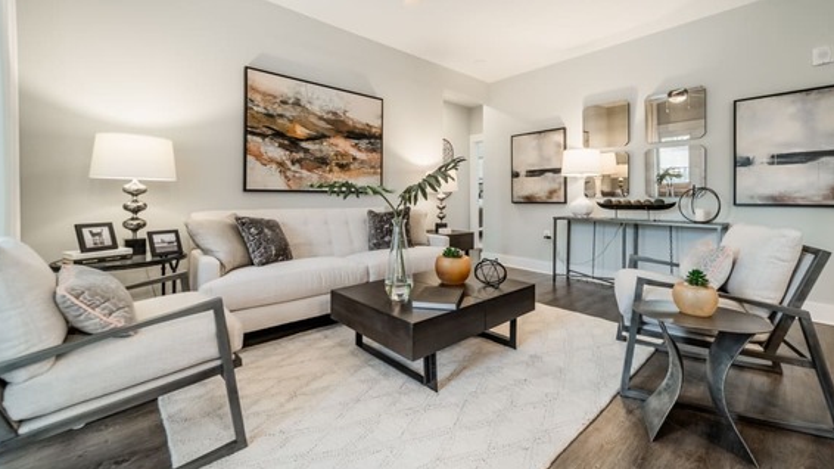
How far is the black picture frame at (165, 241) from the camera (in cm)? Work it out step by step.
Edges: (147, 243), (181, 243)
Physical size ≈ 24.5 cm
Apparent size = 181 − 147 = 34 px
Focal length ≈ 360 px
Distance = focal length × physical size ÷ apparent size = 360 × 24.5 ÷ 34 = 259.4 cm
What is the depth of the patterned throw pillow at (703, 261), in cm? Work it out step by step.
Edges: (683, 255), (731, 270)
Physical size ≈ 29.2 cm
Apparent size = √((731 − 683)² + (270 − 255)²) = 50 px
Distance = focal length × physical size ÷ apparent size = 360 × 29.2 ÷ 50 = 210.2 cm
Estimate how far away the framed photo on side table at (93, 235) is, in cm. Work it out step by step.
Edges: (76, 237), (116, 237)
Physical size ≈ 26.8 cm
Apparent size = 116 − 76 = 40 px
Distance = focal length × physical size ÷ apparent size = 360 × 26.8 ÷ 40 = 241.2 cm
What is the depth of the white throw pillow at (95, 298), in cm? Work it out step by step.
Edges: (54, 299), (133, 299)
Physical size ≈ 28.7 cm
Apparent size = 133 − 54 = 79 px
Distance = focal length × physical size ÷ apparent size = 360 × 28.7 ÷ 79 = 130.8 cm
